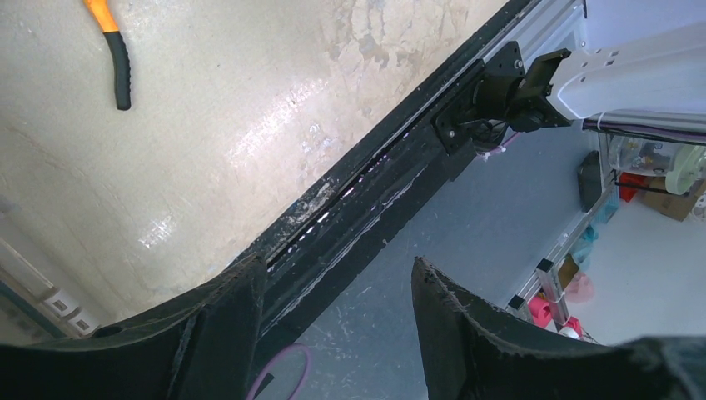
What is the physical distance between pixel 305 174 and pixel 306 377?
11.61 inches

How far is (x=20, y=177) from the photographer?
0.280 m

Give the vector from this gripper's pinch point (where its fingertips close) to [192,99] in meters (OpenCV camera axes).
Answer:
(-0.147, -0.121, 0.184)

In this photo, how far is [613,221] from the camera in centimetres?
256.1

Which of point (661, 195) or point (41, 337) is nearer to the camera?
point (41, 337)

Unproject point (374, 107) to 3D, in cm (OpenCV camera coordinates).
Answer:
(2.0, -12.1, 45.0)

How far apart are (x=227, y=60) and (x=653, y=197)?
304.0cm

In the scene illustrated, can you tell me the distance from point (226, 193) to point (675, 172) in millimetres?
885

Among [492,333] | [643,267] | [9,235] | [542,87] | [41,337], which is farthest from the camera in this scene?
[643,267]

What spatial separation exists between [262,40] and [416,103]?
0.223m

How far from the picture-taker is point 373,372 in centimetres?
59.0

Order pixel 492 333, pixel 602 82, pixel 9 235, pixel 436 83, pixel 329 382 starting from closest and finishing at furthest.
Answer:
pixel 492 333 → pixel 9 235 → pixel 602 82 → pixel 436 83 → pixel 329 382

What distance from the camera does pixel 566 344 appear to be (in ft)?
0.203

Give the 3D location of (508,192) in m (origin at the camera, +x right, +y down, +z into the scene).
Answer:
(0.278, -0.019, 0.661)

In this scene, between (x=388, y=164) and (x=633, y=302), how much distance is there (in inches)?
94.12

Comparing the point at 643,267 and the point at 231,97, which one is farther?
the point at 643,267

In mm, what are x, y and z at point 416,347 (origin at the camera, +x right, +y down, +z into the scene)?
(104, 257, 638)

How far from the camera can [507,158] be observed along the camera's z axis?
0.628m

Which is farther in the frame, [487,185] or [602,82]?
[487,185]

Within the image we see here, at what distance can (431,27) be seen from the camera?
463mm

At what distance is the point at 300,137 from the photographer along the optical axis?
1.329 ft

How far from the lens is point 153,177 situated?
33.3 cm

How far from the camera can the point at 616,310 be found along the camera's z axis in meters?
2.143

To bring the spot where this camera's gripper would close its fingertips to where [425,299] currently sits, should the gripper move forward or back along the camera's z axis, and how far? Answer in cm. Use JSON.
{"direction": "back", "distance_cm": 3.0}

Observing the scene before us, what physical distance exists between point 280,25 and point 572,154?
0.669 m

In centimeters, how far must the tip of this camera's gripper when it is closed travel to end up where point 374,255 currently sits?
37.0

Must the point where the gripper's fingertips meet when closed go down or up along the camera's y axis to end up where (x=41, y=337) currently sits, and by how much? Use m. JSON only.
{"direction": "down", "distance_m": 0.059}
